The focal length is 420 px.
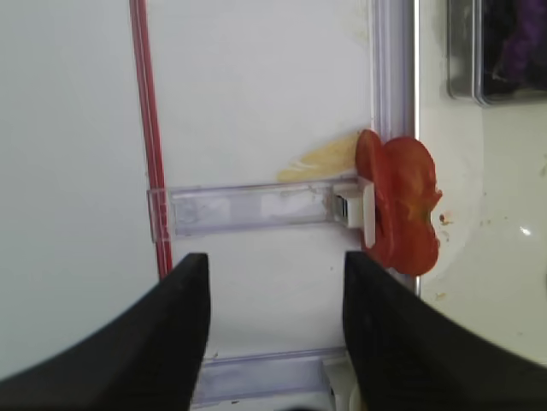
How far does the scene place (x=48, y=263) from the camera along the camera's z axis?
0.311m

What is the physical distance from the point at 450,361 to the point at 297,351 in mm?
289

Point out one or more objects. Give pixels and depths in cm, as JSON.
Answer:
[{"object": "tomato slices", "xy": [400, 201], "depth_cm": 27.1}]

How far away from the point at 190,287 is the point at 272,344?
25.7 cm

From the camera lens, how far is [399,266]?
0.282m

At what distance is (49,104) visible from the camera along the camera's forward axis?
29.3 centimetres

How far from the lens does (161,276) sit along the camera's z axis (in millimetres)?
317

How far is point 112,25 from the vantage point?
0.941ft

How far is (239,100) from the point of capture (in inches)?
11.78

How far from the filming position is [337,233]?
1.046ft

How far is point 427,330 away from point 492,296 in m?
0.302

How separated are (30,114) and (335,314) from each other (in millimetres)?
267

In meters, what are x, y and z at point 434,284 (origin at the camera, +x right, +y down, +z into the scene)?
(0.125, 0.077, 0.329)

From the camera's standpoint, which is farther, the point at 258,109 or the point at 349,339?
the point at 258,109

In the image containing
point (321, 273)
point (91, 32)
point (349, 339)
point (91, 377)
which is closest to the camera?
point (91, 377)

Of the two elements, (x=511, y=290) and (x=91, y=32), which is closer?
(x=91, y=32)

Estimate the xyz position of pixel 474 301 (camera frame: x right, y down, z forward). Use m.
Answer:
(0.158, 0.092, 0.333)

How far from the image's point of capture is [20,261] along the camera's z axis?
31.0cm
